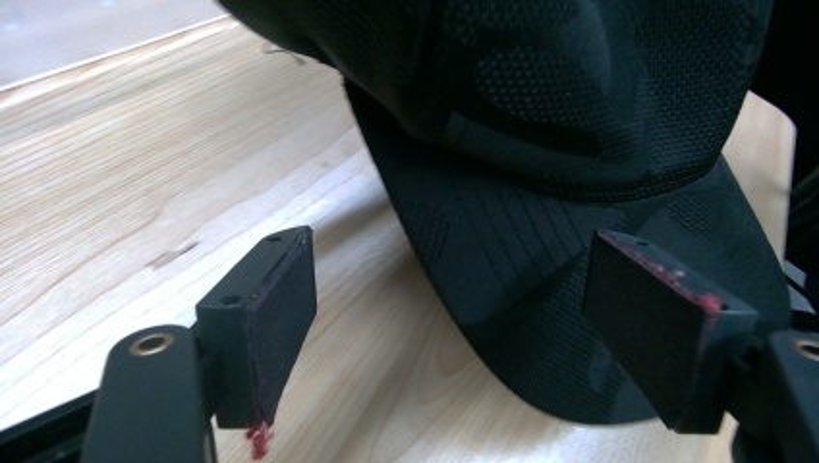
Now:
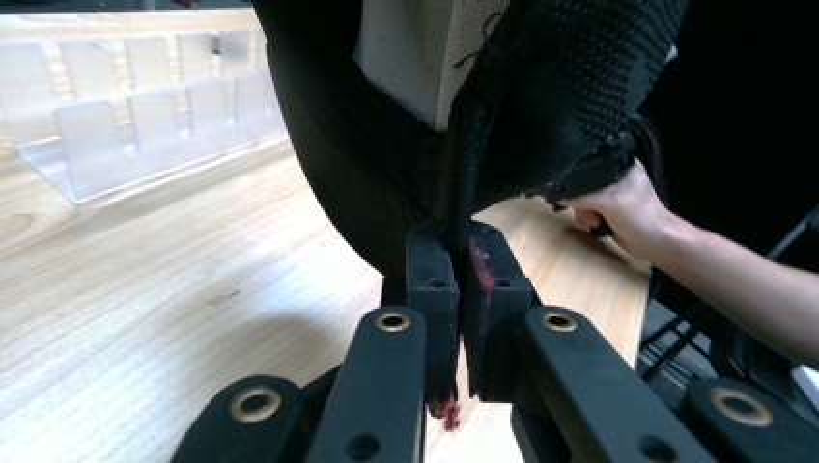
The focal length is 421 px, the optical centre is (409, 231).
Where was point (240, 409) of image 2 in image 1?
on the gripper
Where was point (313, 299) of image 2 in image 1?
hidden
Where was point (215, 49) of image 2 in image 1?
out of view
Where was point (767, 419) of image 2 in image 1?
on the gripper
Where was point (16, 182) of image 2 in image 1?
out of view
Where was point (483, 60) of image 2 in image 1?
moved
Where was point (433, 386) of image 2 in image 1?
on the gripper
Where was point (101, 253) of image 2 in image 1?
out of view
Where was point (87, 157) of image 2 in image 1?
out of view
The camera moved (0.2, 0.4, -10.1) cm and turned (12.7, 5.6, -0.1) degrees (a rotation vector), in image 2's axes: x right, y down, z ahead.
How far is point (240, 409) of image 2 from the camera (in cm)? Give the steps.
Match in image 1: it moves with the camera, so can't triangulate
Depth ~ 5.5 cm
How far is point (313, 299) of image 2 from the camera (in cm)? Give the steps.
Match in image 1: hidden, so can't triangulate
Depth ~ 27.1 cm
